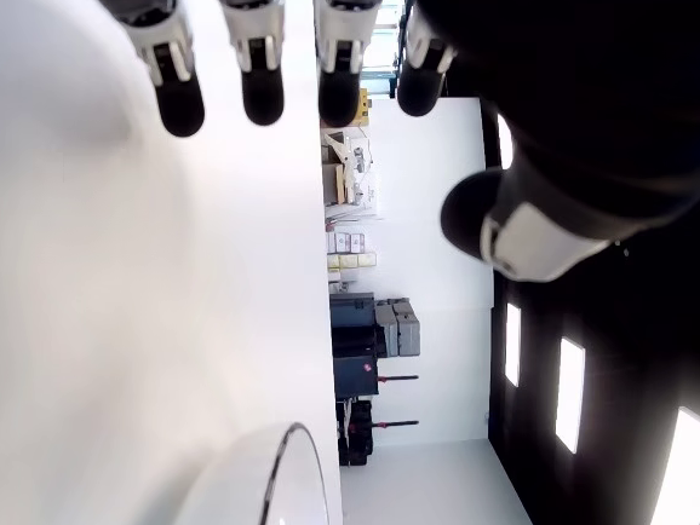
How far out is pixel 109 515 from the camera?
8.4 cm

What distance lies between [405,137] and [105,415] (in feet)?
13.52

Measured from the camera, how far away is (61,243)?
0.08 metres

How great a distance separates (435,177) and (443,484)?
2504 millimetres

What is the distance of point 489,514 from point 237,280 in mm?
3836

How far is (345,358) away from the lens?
349.2cm

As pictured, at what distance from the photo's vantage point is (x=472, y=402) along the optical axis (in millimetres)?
4269

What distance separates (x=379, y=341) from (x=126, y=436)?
12.053ft

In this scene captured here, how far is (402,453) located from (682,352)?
2.60 meters

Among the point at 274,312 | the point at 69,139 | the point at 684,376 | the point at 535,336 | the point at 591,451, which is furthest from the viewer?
the point at 535,336

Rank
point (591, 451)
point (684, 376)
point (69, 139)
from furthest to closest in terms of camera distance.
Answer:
1. point (591, 451)
2. point (684, 376)
3. point (69, 139)

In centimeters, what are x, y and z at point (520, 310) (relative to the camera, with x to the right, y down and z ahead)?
(132.8, 37.5, 378.8)

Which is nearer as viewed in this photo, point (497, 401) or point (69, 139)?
point (69, 139)

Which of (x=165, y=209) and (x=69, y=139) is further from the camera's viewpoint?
(x=165, y=209)

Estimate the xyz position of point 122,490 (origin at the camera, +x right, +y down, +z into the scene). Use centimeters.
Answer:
(-4.9, 5.0, 9.2)

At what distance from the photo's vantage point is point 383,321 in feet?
12.32

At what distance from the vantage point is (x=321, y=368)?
50.0 cm

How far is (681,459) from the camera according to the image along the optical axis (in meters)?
1.94

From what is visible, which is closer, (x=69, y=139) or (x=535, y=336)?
(x=69, y=139)

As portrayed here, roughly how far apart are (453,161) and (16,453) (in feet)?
13.80

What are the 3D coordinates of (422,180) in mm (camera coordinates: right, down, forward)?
(590, -668, 4102)

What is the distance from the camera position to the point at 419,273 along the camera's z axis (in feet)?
13.67

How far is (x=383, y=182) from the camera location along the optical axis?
13.428 ft
